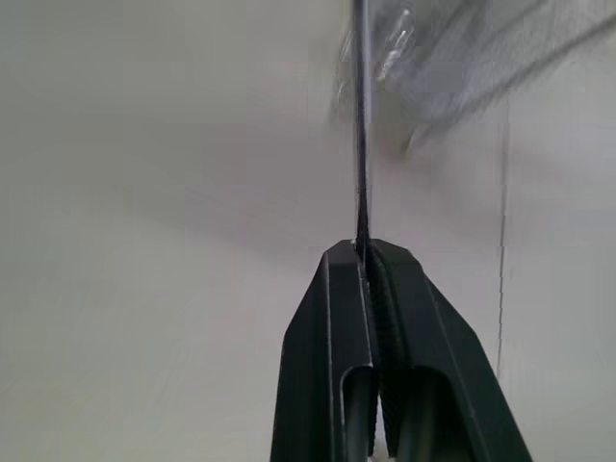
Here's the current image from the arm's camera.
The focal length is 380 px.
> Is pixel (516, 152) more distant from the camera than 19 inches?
No.
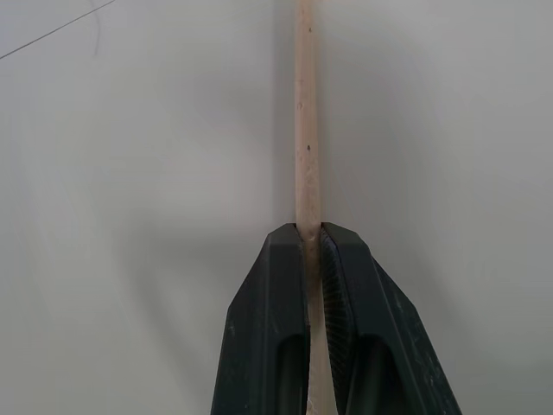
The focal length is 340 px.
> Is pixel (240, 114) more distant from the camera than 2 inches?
Yes.
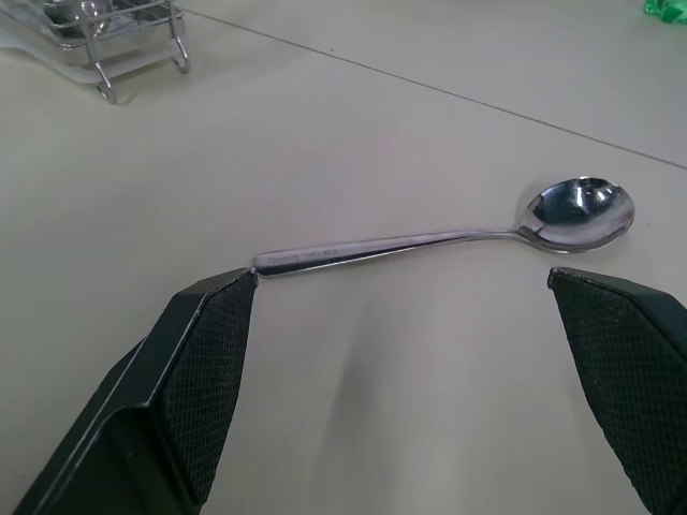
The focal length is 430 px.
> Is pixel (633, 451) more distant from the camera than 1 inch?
Yes.
